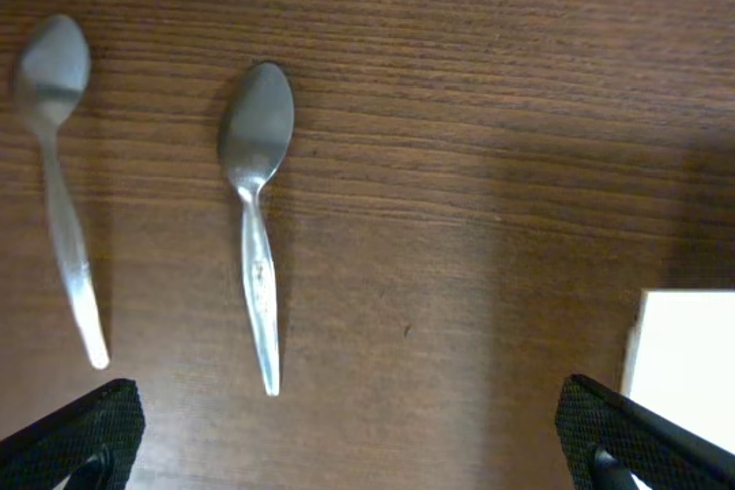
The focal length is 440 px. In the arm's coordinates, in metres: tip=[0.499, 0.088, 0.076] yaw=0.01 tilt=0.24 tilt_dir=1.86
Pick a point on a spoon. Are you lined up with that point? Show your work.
Spoon: pixel (49, 79)
Spot straight below the gripper: (364, 284)
Error right in the picture ≈ -0.111 m
Error up in the picture ≈ 0.075 m
Picture right, in the arm's axes = (cos(yaw), sin(yaw)) = (cos(0.01), sin(0.01)) = (1.000, 0.010)
Picture up, in the arm's axes = (-sin(yaw), cos(yaw)) = (-0.010, 1.000)
Move = error right · picture right + error up · picture up = -0.111 · (1.000, 0.010) + 0.075 · (-0.010, 1.000) = (-0.112, 0.074) m
Goal = tip + move = (0.499, 0.088) + (-0.112, 0.074) = (0.387, 0.162) m
Distance to move = √((-0.112)² + 0.074²) = 0.134 m
Lined up (within 0.02 m)? 0.134 ≥ 0.02, so no
